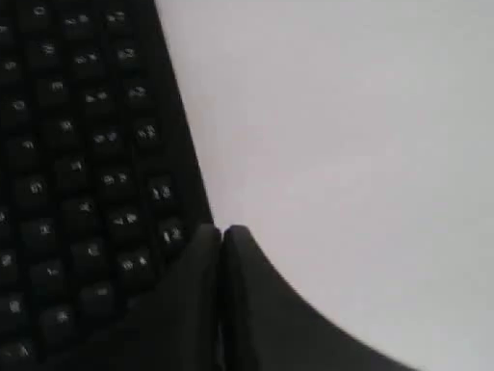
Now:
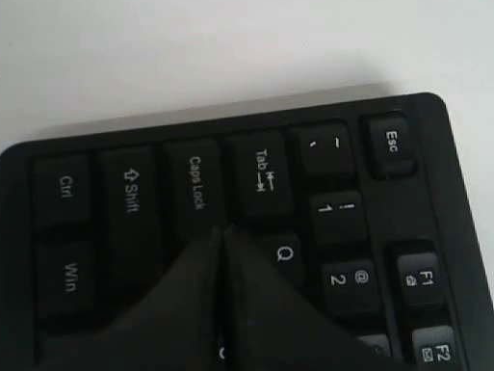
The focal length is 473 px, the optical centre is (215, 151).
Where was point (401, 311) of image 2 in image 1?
[105, 34]
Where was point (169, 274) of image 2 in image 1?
on the gripper
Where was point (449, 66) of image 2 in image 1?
out of view
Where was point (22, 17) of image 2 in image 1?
out of view
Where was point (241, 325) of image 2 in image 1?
on the gripper
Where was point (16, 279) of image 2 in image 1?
out of view
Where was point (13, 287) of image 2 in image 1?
out of view
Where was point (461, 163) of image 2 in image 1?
out of view
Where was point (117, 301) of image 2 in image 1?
out of view
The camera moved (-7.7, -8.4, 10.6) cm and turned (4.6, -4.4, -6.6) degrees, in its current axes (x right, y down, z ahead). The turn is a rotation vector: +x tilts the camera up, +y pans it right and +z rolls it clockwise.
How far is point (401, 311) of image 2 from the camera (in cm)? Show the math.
In image 1: (105, 34)
Lens distortion: small
Corrected for the turn = (105, 34) rotated by (-4.6, 4.4, 6.6) degrees = (156, 65)
Parallax in y = 65 - 311 = -246 px
Pixels from centre = 65 - 151 = -86 px
Depth = (focal length * move down - pixels from centre * move ahead) / parallax = (473 * (-8.4) - (-86) * 10.6) / (-246) = (-3973.2 - (-911.6)) / (-246) = -3061.6 / (-246) = 12.4 cm
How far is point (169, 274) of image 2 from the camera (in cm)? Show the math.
In image 1: it moves with the camera, so can't triangulate
Estimated depth ≈ 9.0 cm
